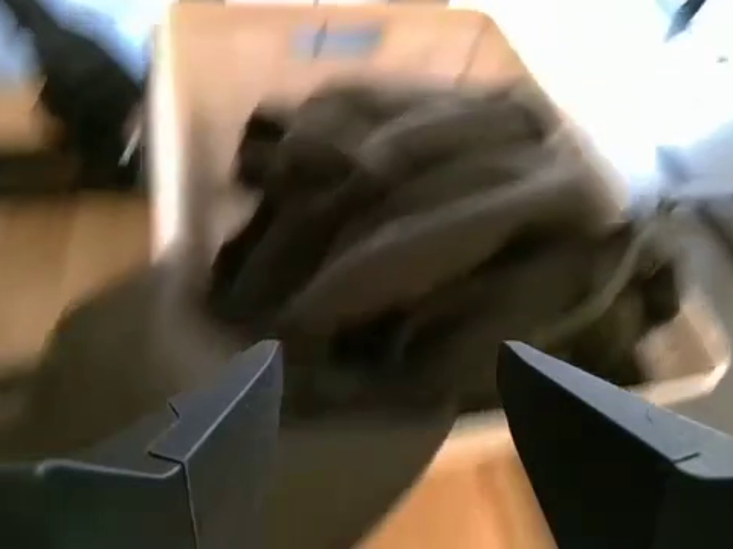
What's the z-distance of pixel column 494, row 57 from the camera, in millimeters? Tell me briefly. -> 446mm.
Does pixel column 684, row 385 appear closer to the camera than pixel column 552, row 115 in this picture? Answer yes or no. -> yes
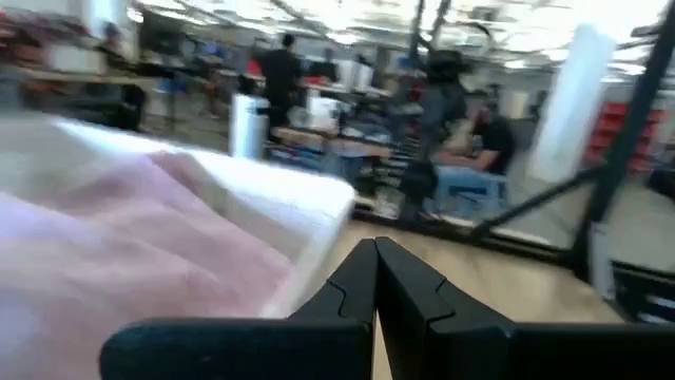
What's the z-distance of pixel column 256, row 106 from the camera, in millimeters? Tell me briefly. -> 1861mm.
Does pixel column 361, row 312 appear closer to the camera than pixel column 120, row 151 in this picture? Answer yes or no. -> yes
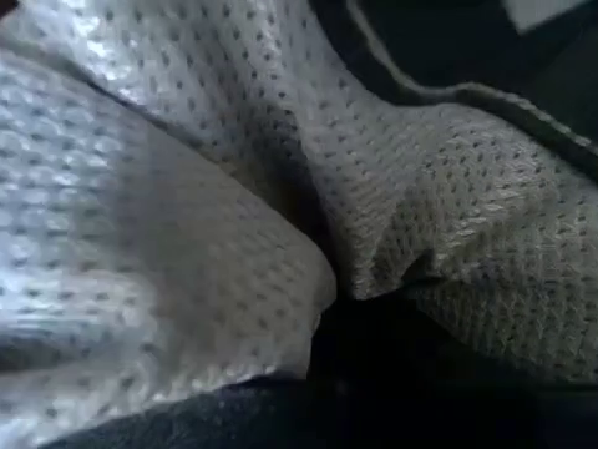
What's the z-distance of pixel column 460, row 361 from the camera, in millimeters? Tell me briefly. -> 62mm.
Does pixel column 444, row 341 appear closer to the camera than pixel column 328, row 422 in this picture? Answer yes or no. -> no
